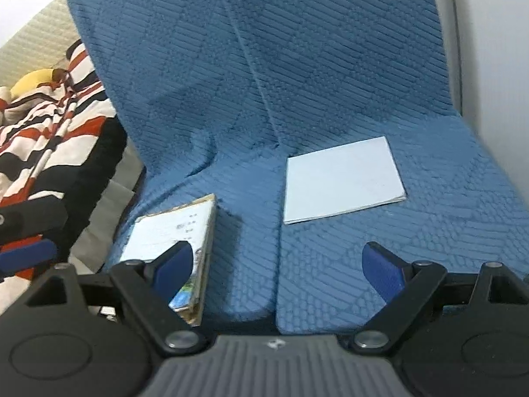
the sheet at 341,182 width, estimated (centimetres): 19
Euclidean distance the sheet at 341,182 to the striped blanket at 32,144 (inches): 37
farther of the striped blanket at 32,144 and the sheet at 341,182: striped blanket
